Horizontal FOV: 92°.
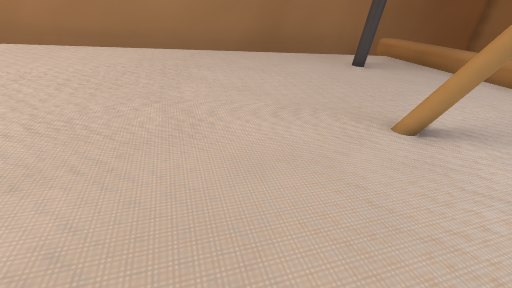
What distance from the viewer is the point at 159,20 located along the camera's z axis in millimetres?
847

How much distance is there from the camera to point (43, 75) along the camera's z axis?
411 millimetres

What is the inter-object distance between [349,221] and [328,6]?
105.2 cm

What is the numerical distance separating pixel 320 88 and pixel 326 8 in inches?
27.77

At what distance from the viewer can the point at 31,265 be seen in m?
0.130

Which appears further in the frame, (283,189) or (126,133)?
(126,133)

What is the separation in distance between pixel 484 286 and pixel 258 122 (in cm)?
24.1

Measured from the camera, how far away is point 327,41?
1073 millimetres

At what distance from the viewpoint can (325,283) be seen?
0.134m

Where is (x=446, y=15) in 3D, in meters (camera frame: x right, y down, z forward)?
(0.925, -0.624, 1.197)

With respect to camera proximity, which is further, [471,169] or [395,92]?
[395,92]

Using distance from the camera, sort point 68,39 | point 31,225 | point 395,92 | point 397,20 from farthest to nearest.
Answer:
point 397,20, point 68,39, point 395,92, point 31,225

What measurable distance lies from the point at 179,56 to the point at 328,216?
23.32 inches

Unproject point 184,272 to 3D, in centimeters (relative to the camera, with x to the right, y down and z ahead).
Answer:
(-3.9, 7.0, 13.4)

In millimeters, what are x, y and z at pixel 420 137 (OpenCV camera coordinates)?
(209, -8, 314)

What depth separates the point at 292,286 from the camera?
5.18 inches

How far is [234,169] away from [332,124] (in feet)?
0.553

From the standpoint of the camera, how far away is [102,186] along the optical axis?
0.188 m

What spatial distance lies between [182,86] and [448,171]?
0.383 meters

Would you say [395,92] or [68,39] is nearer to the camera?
[395,92]

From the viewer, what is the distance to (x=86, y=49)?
2.039 ft

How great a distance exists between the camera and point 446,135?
326mm

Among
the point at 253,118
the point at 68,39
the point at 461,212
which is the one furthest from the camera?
the point at 68,39
